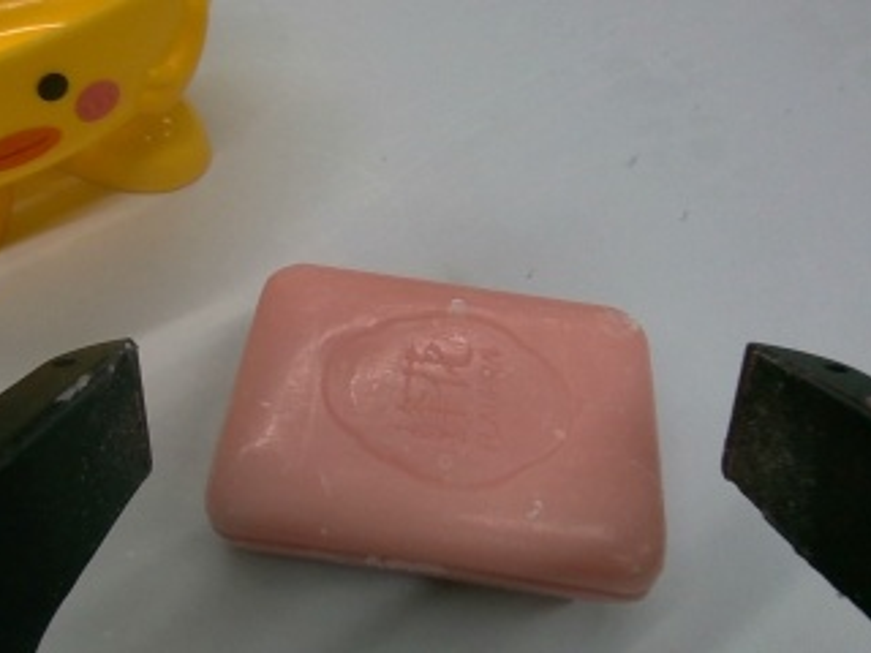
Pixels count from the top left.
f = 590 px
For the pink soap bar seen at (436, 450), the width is 5.0 centimetres.
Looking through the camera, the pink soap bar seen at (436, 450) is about 9.6 centimetres away.
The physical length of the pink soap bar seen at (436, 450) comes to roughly 7.2 centimetres.
